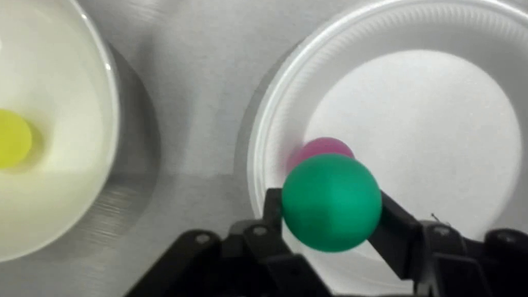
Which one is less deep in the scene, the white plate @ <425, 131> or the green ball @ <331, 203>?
The green ball, I think.

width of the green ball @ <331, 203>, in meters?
Around 0.039 m, I'd say.

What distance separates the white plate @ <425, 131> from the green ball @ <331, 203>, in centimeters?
15.7 cm

